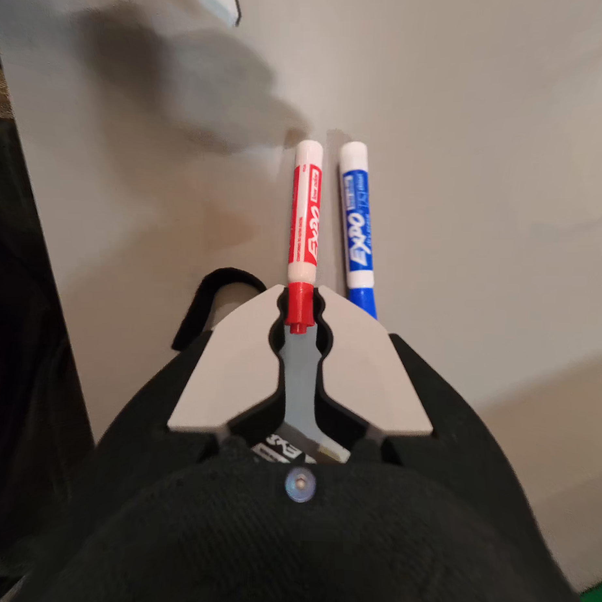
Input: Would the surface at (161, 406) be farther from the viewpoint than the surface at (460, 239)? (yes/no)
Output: no
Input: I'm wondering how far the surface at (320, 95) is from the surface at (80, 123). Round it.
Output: 16 cm
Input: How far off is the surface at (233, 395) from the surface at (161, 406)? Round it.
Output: 2 cm
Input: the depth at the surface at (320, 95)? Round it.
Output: 19 cm
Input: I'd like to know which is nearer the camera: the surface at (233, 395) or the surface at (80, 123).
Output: the surface at (233, 395)
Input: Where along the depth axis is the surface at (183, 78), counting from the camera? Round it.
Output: 18 cm
